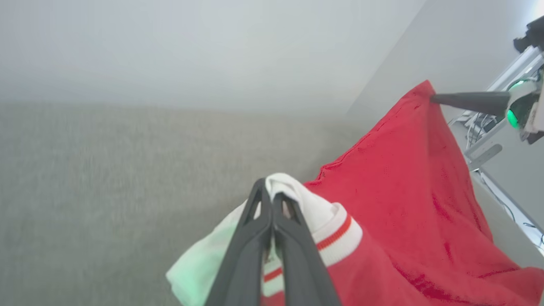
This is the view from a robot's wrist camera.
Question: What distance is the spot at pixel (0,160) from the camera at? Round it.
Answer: About 19 cm

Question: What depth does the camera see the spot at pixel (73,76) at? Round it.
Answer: About 38 cm

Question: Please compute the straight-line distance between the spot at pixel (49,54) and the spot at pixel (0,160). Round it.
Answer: About 24 cm

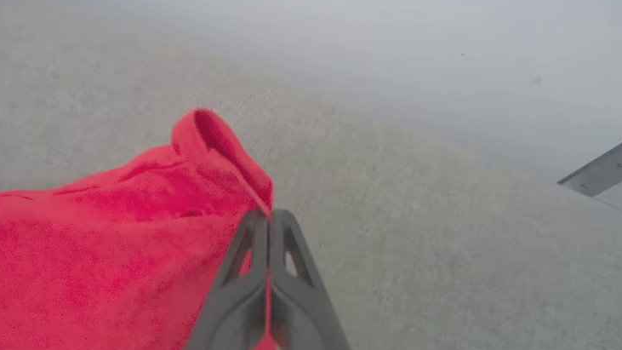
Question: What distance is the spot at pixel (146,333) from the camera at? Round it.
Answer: About 18 cm

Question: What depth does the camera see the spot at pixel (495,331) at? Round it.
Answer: About 22 cm

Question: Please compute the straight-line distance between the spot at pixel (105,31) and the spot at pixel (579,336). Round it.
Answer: About 34 cm

